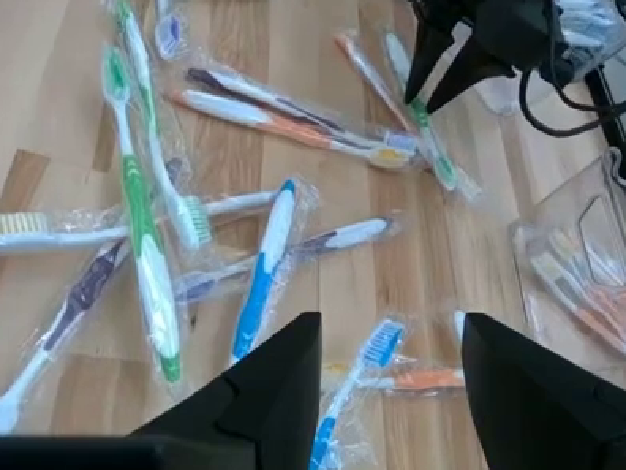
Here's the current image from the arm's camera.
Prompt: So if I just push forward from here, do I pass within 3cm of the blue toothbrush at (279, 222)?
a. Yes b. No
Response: b

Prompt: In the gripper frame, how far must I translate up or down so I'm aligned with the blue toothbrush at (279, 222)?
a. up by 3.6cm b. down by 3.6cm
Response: b

